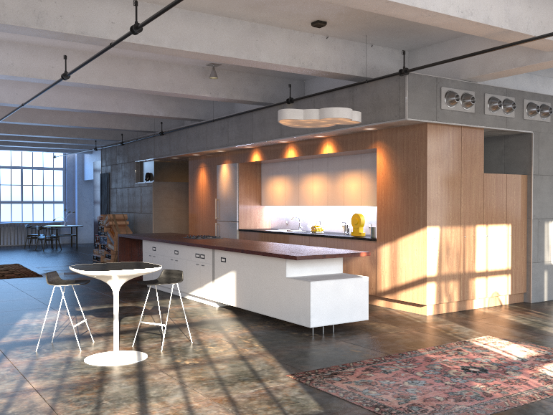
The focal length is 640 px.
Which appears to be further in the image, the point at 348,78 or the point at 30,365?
the point at 348,78

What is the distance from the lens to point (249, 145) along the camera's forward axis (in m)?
12.5

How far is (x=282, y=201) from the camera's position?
13046mm

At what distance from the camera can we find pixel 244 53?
835cm

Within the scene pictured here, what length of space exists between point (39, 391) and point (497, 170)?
7.85 metres

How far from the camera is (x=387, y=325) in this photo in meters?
8.14

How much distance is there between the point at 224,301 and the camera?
370 inches

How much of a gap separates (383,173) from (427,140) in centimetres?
101

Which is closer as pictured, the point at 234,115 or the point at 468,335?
the point at 468,335

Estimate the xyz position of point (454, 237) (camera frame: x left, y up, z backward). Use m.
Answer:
(-2.58, -0.44, -9.05)

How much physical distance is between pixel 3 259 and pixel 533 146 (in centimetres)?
1468

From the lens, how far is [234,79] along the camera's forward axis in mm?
11554

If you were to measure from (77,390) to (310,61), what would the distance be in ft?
17.7

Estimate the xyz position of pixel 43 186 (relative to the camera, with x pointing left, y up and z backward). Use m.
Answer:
(9.05, 0.80, -25.36)

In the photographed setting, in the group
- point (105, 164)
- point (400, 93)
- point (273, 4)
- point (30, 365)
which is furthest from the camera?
point (105, 164)

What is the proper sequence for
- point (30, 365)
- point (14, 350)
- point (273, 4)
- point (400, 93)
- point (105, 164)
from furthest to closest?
point (105, 164) > point (400, 93) > point (273, 4) > point (14, 350) > point (30, 365)

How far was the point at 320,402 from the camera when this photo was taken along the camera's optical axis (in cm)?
503

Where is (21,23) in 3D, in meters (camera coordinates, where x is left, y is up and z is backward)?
(2.70, 1.95, -6.95)

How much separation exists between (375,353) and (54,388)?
10.3ft

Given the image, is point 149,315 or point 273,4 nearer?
point 273,4

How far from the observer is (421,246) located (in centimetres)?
885

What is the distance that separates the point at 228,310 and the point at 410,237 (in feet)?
9.46

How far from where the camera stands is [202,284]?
10.0 meters
